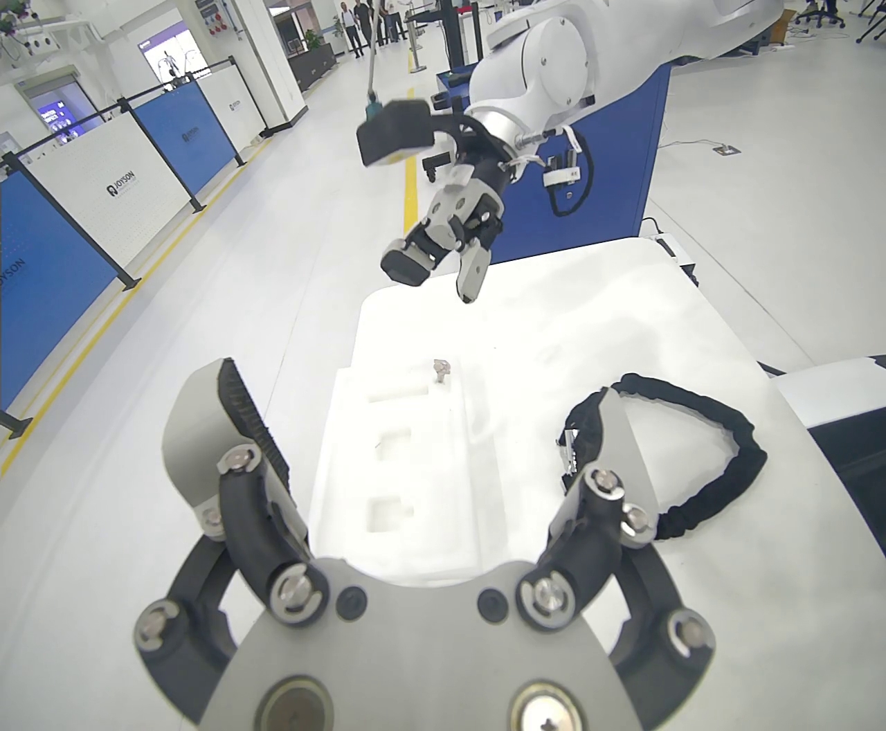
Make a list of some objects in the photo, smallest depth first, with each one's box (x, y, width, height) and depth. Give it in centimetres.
1. black fabric cable loop: [558, 373, 210, 167], 33.4 cm
2. white barrier panel: [29, 114, 160, 153], 259.3 cm
3. blue barrier panel: [135, 82, 101, 112], 335.7 cm
4. white barrier panel: [197, 66, 68, 86], 411.9 cm

